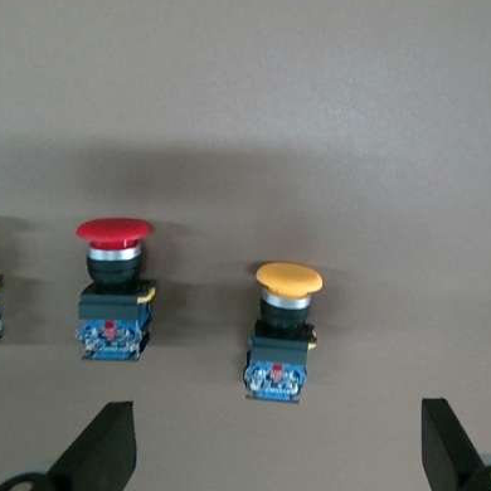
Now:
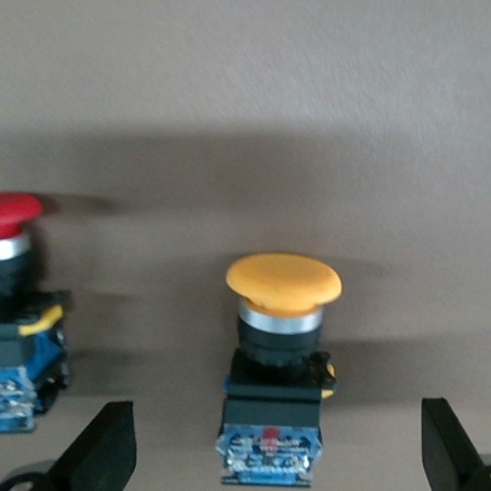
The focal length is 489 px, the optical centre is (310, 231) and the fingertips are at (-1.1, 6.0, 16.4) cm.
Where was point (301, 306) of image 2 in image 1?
[299, 293]
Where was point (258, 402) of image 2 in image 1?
[271, 348]
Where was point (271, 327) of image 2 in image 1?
[280, 304]
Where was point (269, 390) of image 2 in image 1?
[278, 342]
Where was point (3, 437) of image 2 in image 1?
[120, 362]
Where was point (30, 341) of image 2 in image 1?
[140, 307]
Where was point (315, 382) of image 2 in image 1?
[304, 339]
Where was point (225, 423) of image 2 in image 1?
[250, 360]
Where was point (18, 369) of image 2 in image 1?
[135, 322]
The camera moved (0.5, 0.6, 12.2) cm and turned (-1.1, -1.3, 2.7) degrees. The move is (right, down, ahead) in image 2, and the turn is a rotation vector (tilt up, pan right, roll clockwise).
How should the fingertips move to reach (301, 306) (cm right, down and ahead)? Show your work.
Match in image 1: (299, 293)
Lens distortion: small
Without the rotation = (299, 293) rotated by (1.1, 1.3, -2.7) degrees = (313, 284)
Shift in y = 284 - 306 = -22 px
Pixels from centre = 284 - 231 = 53 px
Depth = (focal length * move down - pixels from centre * move ahead) / shift = (489 * 0.6 - 53 * 12.2) / (-22) = (293.4 - 646.6) / (-22) = -353.2 / (-22) = 16.1 cm
Right of the camera = (x - centre x) * depth / focal length = (301 - 310) * 16.1 / 489 = -0.3 cm
Down from the camera = (y - centre y) * depth / focal length = (306 - 231) * 16.1 / 489 = 2.5 cm
Offset = (right, down, depth) - fingertips = (-0.3, 2.5, 16.1) - (-1.1, 6.0, 16.4) = (0.8, -3.5, -0.3) cm
Would closing now pinch that exact spot? no
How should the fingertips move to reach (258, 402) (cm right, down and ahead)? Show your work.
Match in image 1: (271, 348)
Lens distortion: small
Without the rotation = (271, 348) rotated by (1.1, 1.3, -2.7) degrees = (288, 339)
Shift in y = 339 - 402 = -63 px
Pixels from centre = 339 - 231 = 108 px
Depth = (focal length * move down - pixels from centre * move ahead) / shift = (489 * 0.6 - 108 * 12.2) / (-63) = (293.4 - 1317.6) / (-63) = -1024.2 / (-63) = 16.3 cm
Right of the camera = (x - centre x) * depth / focal length = (258 - 310) * 16.3 / 489 = -1.7 cm
Down from the camera = (y - centre y) * depth / focal length = (402 - 231) * 16.3 / 489 = 5.7 cm
Offset = (right, down, depth) - fingertips = (-1.7, 5.7, 16.3) - (-1.1, 6.0, 16.4) = (-0.6, -0.3, -0.1) cm
Would closing now pinch that exact spot? yes
